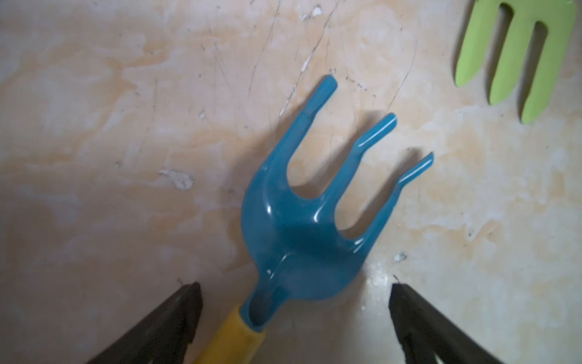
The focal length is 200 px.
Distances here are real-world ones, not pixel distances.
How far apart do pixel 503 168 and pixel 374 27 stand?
4.68 inches

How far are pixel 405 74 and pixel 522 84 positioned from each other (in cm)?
9.0

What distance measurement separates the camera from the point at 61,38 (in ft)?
0.32

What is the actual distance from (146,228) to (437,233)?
158 mm

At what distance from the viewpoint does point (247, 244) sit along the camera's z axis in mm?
93

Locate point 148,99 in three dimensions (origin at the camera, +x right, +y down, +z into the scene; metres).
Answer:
(-0.073, -0.038, 0.102)

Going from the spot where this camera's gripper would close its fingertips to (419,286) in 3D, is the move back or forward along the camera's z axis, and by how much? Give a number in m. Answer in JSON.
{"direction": "forward", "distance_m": 0.022}

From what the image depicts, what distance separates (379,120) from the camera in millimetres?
121

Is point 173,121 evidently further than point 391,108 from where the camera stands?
No

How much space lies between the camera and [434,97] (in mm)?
129

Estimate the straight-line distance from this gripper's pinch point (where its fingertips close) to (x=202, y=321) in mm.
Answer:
46

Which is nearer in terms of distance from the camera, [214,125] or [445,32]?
[214,125]

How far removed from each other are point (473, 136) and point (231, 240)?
160 millimetres

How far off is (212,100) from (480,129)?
0.545 ft

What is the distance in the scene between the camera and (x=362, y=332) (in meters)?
0.11

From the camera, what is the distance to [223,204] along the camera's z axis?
104 mm

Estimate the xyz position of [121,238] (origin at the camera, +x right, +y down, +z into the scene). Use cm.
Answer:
(-8.1, 2.6, 9.5)

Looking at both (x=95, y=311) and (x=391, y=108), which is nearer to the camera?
(x=95, y=311)

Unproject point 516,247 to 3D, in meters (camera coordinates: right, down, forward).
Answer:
(0.141, 0.040, 0.130)

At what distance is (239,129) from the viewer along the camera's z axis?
0.354 feet

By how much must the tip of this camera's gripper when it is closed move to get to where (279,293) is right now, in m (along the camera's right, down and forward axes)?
(-0.007, -0.001, 0.001)

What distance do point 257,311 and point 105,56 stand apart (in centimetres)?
13.7

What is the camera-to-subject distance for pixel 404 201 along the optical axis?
0.12 m

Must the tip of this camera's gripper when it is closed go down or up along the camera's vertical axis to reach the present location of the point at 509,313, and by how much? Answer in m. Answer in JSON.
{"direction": "down", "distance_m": 0.027}

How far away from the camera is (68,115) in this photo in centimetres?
9.6
